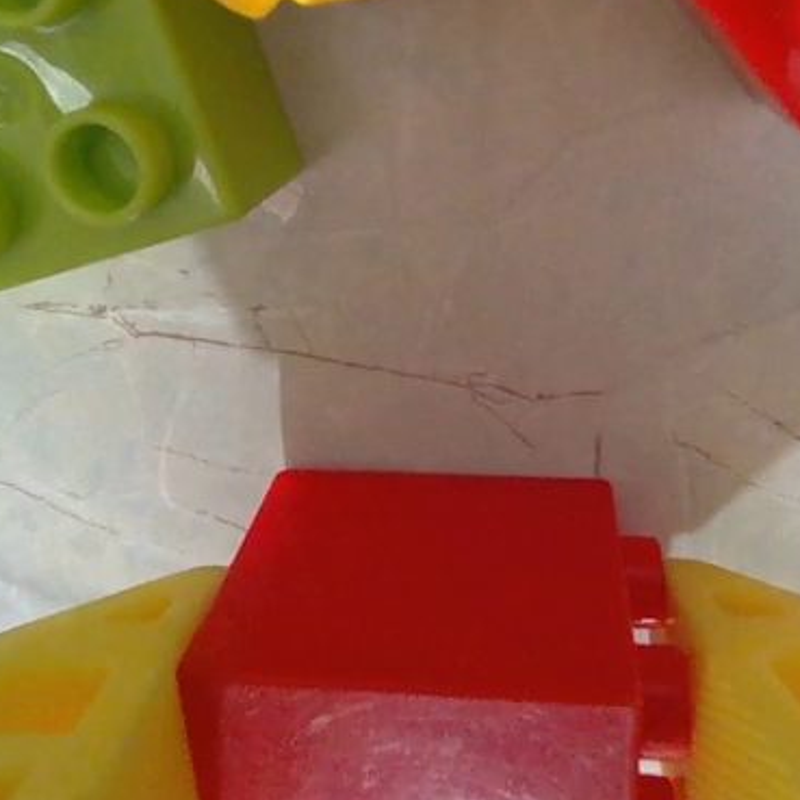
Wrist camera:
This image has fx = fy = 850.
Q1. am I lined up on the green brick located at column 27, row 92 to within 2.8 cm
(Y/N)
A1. N

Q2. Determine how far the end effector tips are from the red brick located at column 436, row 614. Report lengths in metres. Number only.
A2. 0.02

